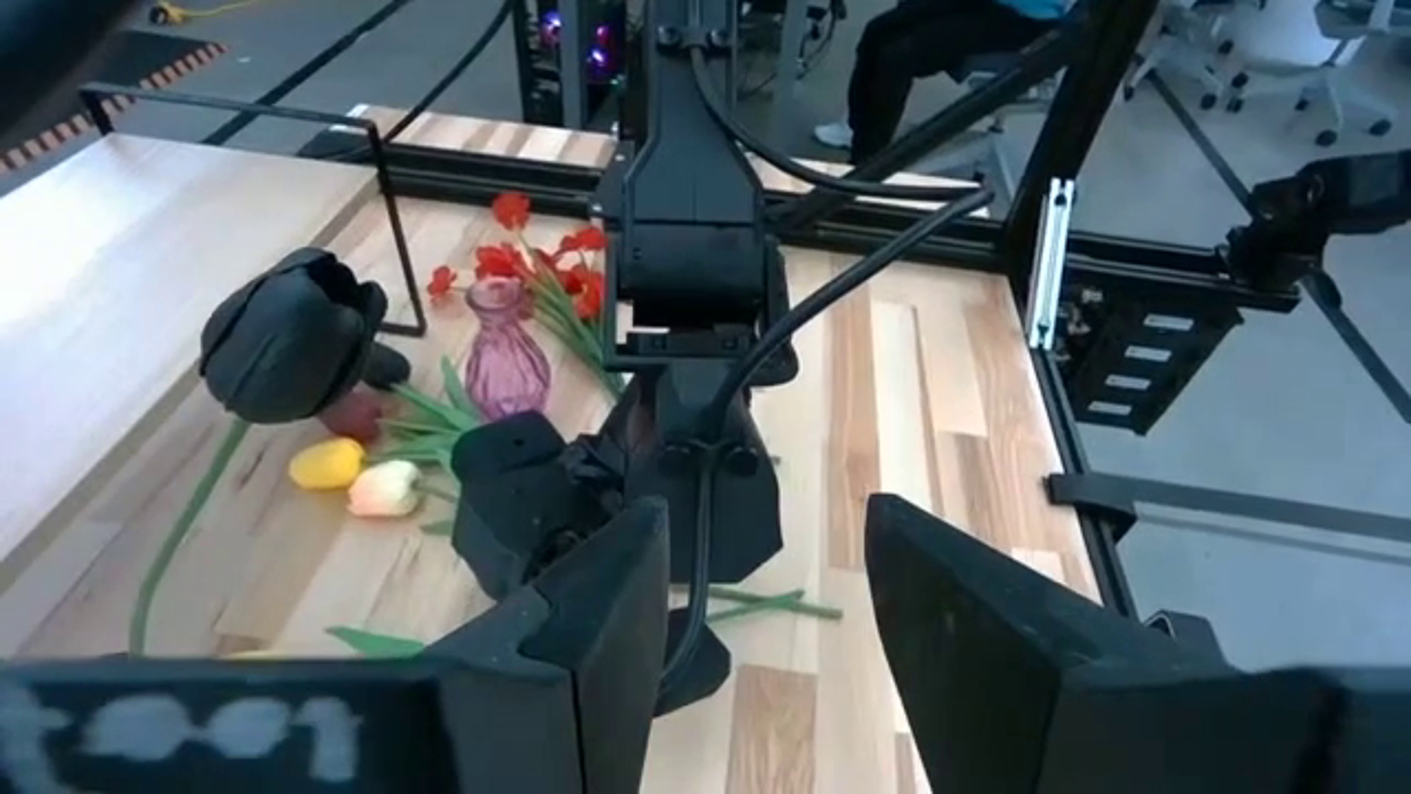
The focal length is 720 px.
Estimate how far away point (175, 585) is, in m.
0.423
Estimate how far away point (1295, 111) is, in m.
3.316
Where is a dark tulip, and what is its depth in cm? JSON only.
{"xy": [287, 338], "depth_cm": 15.7}
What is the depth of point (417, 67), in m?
2.889
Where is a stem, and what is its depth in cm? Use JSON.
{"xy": [188, 514], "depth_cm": 44.8}
